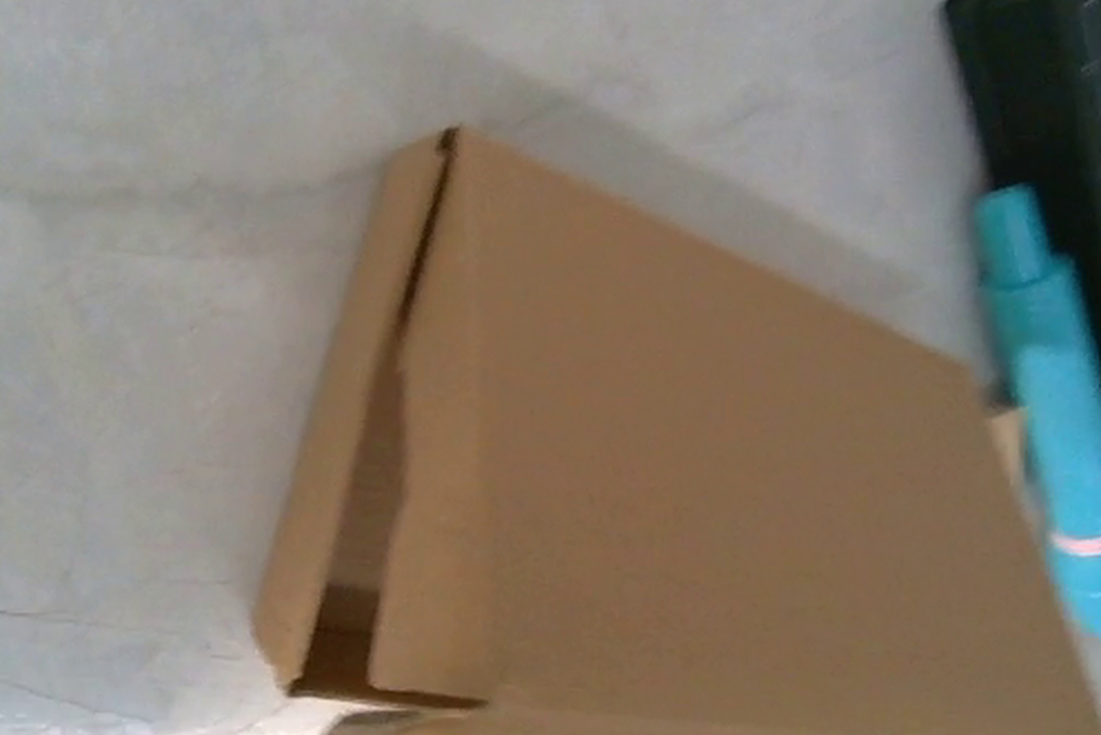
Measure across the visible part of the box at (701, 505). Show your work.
Actual size ≈ 24.1 cm
Endpoints: (257, 601), (991, 443)
Size in the image = √((991 - 257)² + (601 - 443)²) = 751 px
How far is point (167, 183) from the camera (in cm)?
21.7
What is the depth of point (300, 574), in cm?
22.9
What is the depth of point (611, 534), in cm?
17.8
